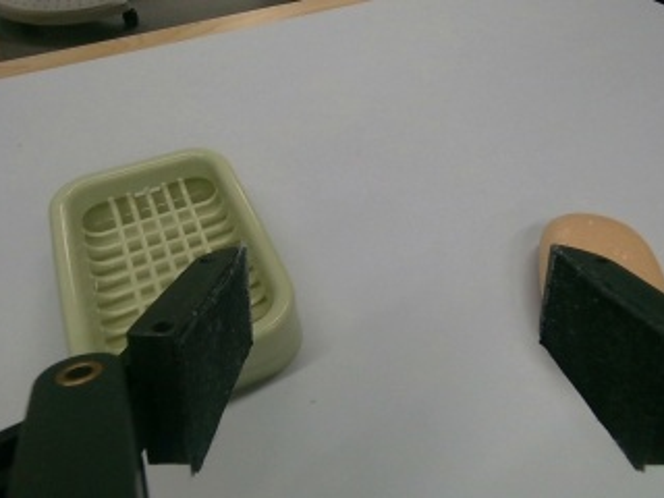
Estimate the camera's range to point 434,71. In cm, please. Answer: 35.5 centimeters.
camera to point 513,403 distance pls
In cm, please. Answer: 18.5 centimeters.
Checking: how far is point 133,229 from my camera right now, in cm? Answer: 22.9 centimeters.
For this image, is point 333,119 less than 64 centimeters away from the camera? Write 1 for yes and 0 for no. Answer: 1
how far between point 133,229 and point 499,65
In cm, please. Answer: 30.7 centimeters.
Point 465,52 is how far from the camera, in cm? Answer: 37.7 centimeters.
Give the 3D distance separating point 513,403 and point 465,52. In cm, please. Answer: 30.3 centimeters.
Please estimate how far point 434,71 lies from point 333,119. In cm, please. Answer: 10.5 centimeters.
